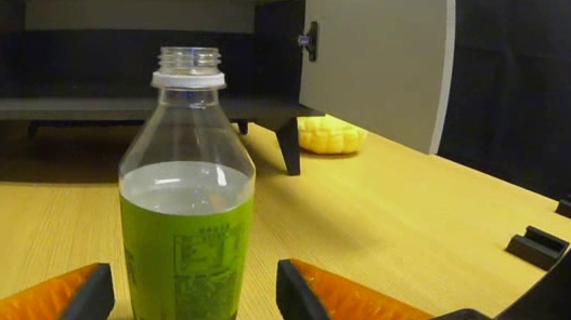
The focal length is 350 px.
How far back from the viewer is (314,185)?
541 millimetres

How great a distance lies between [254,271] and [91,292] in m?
0.232

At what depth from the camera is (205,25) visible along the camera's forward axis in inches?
24.91

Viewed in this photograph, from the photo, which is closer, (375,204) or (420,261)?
(420,261)

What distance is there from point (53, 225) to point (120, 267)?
114 millimetres

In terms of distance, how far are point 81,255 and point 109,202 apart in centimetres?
12.7

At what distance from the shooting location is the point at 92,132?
63.9 centimetres

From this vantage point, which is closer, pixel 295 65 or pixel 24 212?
pixel 24 212

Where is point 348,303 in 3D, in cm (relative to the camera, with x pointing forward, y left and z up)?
(11.7, -2.6, -6.0)

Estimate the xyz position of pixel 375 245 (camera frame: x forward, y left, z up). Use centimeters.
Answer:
(39.5, -11.1, -11.7)

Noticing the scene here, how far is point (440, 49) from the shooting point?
0.281 metres

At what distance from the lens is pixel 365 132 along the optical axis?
0.659m

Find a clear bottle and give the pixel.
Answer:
(186,220)

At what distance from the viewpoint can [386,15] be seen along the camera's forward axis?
0.332 metres

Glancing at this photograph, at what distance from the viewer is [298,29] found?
49.9cm

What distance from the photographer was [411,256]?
376mm

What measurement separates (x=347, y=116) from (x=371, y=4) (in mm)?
153
